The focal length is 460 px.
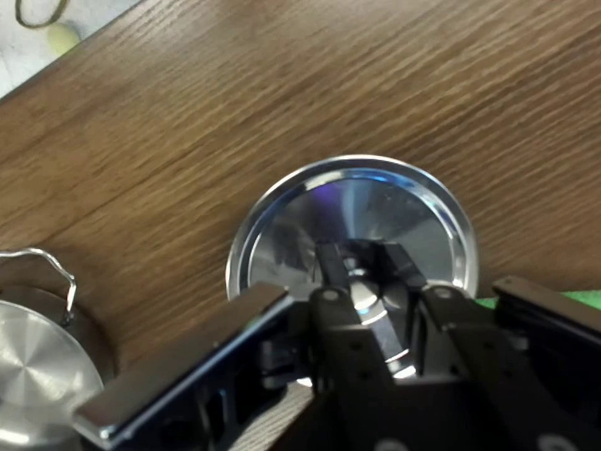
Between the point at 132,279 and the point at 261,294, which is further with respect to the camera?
the point at 132,279

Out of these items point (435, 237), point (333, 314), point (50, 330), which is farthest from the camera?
point (50, 330)

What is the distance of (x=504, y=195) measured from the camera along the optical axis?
0.679 feet

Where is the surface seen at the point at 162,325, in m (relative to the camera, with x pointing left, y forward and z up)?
(0.066, 0.217, -0.048)

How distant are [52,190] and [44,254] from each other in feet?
0.100

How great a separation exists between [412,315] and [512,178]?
0.341ft

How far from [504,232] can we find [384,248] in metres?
0.080

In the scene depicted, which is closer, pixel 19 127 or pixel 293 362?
pixel 293 362

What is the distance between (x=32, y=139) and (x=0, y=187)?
0.088ft

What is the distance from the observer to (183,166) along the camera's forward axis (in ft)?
0.655

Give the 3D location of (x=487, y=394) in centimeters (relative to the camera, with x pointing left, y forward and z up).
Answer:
(-3.3, 8.2, -3.0)

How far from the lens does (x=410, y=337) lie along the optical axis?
0.137 metres

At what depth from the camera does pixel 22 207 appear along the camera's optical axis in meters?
0.202

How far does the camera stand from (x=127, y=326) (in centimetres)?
21.7

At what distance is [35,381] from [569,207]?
0.855 ft

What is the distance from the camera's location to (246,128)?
0.196 m

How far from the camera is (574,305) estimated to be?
0.117 meters

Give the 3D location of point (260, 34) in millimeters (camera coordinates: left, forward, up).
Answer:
(16, 188, 78)

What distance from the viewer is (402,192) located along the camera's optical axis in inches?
7.06

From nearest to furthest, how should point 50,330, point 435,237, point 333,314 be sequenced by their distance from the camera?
point 333,314 < point 435,237 < point 50,330

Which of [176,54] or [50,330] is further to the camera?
[50,330]

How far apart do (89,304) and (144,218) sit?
0.051 metres

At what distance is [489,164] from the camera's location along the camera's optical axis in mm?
203
